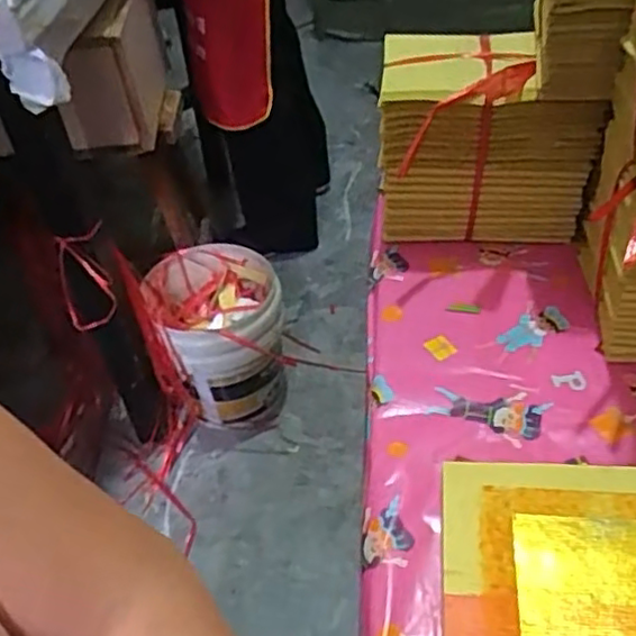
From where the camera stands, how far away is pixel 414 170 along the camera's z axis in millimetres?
571

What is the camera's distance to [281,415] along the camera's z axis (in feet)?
4.719

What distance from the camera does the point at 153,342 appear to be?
1302 millimetres

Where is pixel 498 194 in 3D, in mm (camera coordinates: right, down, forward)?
(143, -97, 576)

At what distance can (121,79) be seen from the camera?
124.3 centimetres

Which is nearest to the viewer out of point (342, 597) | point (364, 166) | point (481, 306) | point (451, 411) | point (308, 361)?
point (451, 411)

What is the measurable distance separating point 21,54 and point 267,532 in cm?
82.2

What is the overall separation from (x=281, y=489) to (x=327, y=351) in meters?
0.361

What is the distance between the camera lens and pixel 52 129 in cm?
107.3

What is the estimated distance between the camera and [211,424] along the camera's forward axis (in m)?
1.431

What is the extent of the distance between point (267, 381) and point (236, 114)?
0.581 m

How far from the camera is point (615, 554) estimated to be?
1.232 feet

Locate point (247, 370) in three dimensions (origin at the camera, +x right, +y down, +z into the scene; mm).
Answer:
(-124, 94, 1335)

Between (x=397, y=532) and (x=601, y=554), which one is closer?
(x=601, y=554)

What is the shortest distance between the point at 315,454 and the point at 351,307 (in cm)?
37.1

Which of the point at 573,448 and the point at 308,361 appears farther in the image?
the point at 308,361

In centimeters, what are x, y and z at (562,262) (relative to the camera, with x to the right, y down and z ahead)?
(19.8, -4.5, 58.4)

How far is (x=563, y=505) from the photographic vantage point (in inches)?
15.82

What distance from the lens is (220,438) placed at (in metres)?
1.426

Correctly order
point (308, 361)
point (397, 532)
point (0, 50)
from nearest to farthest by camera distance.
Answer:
point (397, 532) → point (0, 50) → point (308, 361)

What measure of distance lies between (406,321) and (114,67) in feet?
2.855

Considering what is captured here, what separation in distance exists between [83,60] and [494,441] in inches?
38.92
